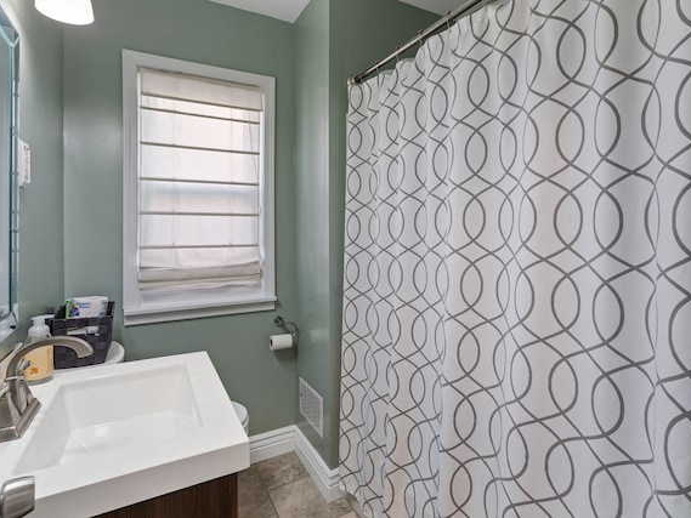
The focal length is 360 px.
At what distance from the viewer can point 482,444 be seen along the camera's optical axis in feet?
3.67

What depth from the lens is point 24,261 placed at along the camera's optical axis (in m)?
1.32

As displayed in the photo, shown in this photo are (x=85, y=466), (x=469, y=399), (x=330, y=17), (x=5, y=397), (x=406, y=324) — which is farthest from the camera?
(x=330, y=17)

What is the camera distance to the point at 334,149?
1802mm

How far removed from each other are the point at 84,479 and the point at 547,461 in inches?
41.4

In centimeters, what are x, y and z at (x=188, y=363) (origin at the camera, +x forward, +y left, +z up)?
(131, 55, -37)

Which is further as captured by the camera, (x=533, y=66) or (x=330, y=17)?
(x=330, y=17)

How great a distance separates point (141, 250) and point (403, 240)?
4.42 feet

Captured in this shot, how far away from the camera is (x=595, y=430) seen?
82 centimetres

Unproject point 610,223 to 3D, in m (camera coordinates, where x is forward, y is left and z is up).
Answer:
(0.79, -0.59, 0.08)

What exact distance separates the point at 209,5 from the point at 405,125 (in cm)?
141

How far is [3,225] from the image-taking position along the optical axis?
3.60ft

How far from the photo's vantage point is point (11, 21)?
116cm

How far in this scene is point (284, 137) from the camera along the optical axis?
86.3 inches

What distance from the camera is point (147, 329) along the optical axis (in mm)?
1919

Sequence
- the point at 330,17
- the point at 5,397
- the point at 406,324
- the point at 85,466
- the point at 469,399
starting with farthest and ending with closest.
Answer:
the point at 330,17, the point at 406,324, the point at 469,399, the point at 5,397, the point at 85,466

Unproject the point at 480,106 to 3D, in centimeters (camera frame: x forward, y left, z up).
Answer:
(109, -41, 46)

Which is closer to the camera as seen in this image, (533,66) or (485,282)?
(533,66)

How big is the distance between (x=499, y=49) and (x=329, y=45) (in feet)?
3.33

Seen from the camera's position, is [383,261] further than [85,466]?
Yes

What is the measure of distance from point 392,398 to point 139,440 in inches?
34.4

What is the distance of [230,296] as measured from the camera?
2.11m

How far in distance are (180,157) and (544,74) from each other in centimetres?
172
